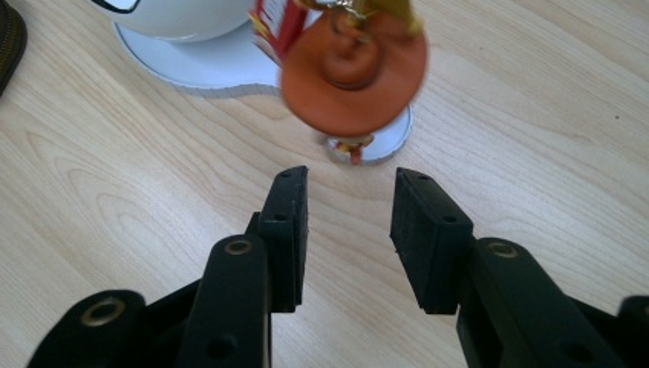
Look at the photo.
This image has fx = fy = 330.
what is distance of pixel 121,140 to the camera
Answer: Looks like 23.6 centimetres.
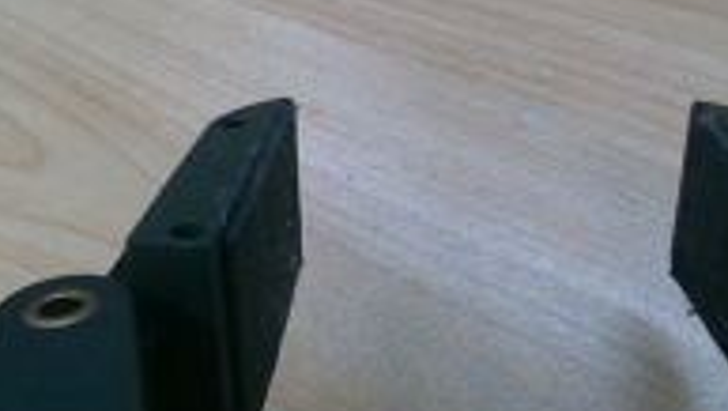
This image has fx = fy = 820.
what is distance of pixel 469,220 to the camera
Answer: Looks like 13.0 centimetres.
